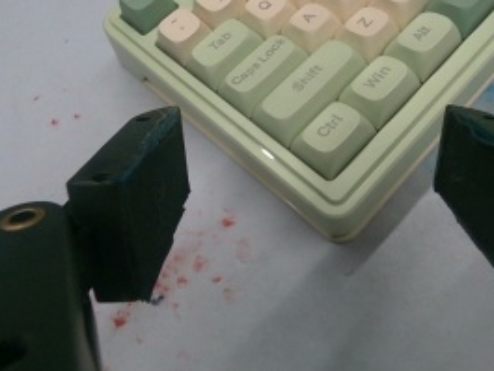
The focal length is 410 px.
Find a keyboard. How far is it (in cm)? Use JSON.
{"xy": [312, 40], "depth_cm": 14.6}
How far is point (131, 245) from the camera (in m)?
0.079
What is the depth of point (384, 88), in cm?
12.9
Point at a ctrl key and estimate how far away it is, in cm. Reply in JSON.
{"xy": [338, 133], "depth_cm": 12.5}
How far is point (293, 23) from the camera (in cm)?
14.9
